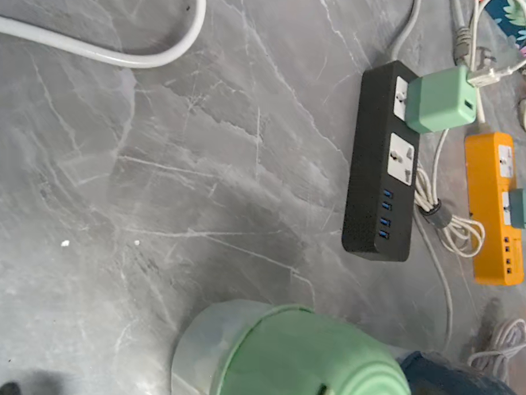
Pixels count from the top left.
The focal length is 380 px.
Is the black power strip narrow enough to grasp if the fingers open to 10 cm? Answer: yes
To reach the black power strip, which way would the mint green grinder need to slide across the image, right or left? Answer: right
In this photo, would you say the black power strip is down or up from the mint green grinder? Answer: up
Is the black power strip supposed to come closer to the camera or go farther from the camera to get to the mint green grinder? Answer: closer
Looking at this image, is the green adapter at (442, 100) placed to the right or the left of the mint green grinder? Answer: right
is the black power strip down or up from the green adapter in the photo? one word answer Answer: down
